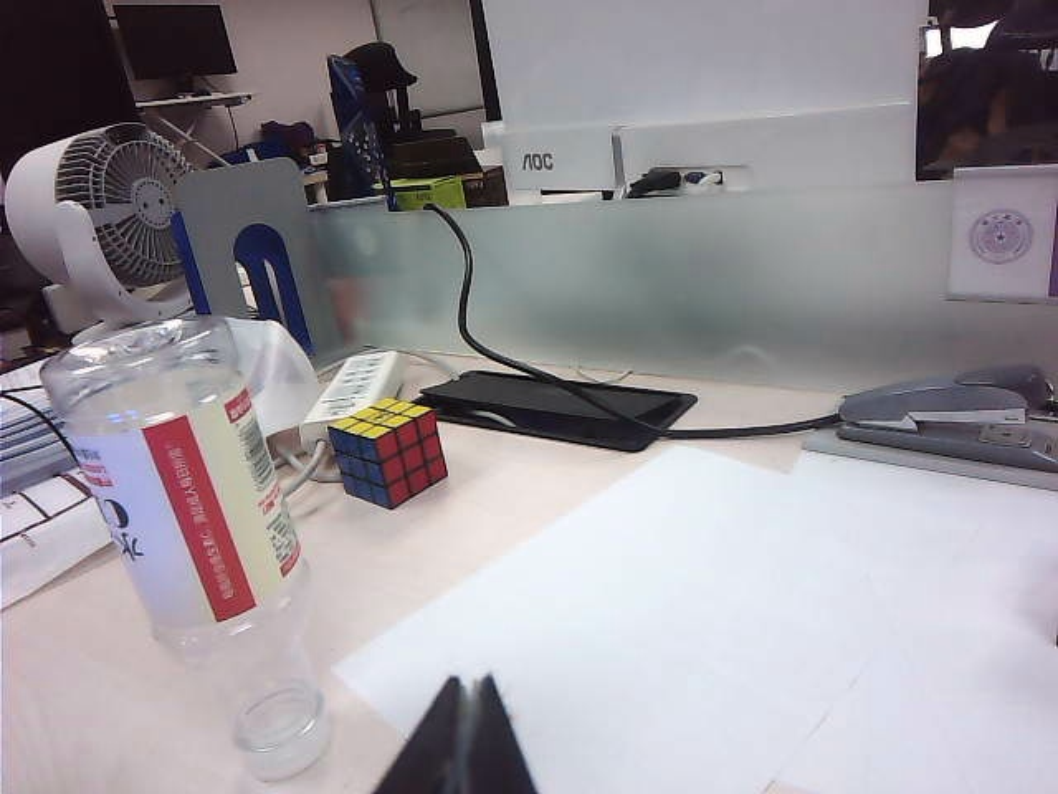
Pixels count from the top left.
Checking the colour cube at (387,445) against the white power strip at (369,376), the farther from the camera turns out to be the white power strip.
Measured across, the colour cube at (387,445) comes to 8 cm.
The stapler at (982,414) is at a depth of 48 cm.
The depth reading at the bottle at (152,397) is 26 cm.
